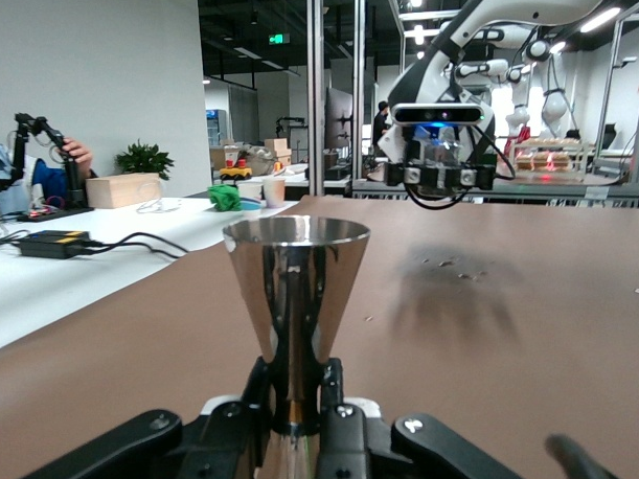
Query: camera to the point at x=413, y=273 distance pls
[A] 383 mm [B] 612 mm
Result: [B] 612 mm
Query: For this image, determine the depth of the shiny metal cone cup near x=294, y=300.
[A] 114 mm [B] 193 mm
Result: [A] 114 mm
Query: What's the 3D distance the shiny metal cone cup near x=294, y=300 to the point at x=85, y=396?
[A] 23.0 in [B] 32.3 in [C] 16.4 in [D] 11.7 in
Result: [D] 11.7 in
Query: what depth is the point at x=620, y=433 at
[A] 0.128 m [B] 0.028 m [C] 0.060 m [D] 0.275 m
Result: [D] 0.275 m
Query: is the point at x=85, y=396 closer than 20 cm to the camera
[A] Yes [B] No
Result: [B] No
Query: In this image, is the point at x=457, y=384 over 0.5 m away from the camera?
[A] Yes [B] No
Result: [B] No
